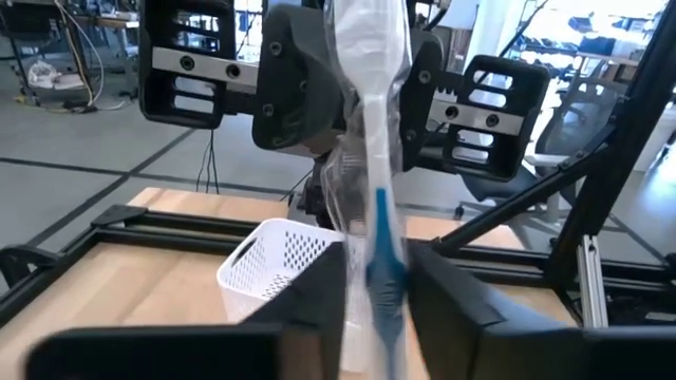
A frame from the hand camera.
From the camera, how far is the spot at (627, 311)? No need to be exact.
21 inches
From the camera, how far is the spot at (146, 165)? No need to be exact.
103 inches
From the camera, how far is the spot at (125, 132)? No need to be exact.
123 inches
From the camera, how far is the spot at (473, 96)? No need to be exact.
7 inches
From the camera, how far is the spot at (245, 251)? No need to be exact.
17 inches
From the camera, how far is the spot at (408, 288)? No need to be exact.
4 inches
